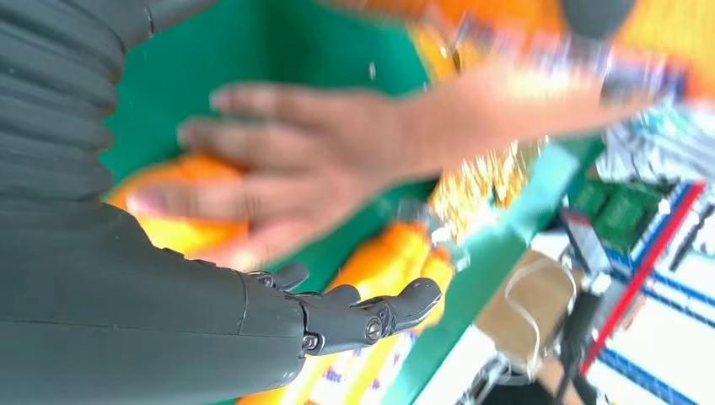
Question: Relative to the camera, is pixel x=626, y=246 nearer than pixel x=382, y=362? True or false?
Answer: false

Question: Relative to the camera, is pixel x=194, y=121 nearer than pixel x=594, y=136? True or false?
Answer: true

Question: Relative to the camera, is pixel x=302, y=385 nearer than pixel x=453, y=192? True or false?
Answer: true

